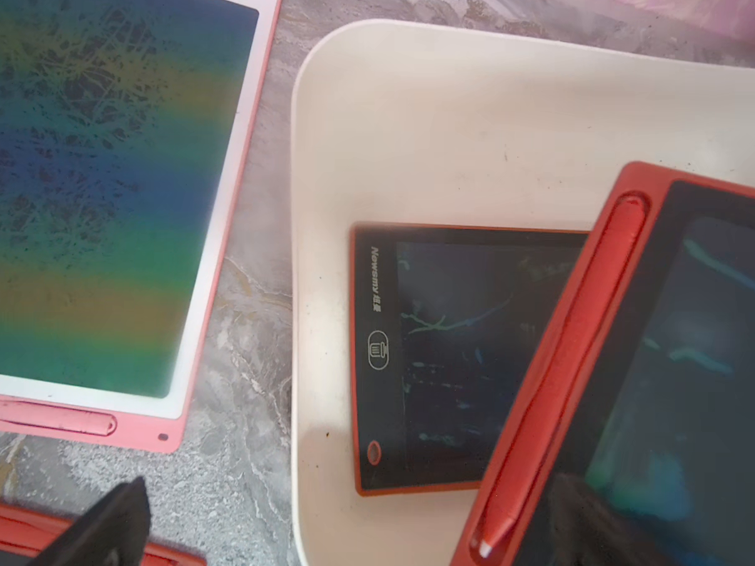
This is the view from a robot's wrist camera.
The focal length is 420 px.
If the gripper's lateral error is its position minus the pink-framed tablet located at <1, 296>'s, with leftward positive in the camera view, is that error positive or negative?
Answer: negative
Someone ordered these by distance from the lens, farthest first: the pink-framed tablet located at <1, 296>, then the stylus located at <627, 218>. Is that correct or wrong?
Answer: correct
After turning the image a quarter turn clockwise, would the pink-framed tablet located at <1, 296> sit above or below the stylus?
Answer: above
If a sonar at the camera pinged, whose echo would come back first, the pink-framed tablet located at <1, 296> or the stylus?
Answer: the stylus
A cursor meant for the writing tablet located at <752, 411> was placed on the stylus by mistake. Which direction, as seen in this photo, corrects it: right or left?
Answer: right
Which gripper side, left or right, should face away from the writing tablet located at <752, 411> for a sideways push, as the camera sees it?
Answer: left
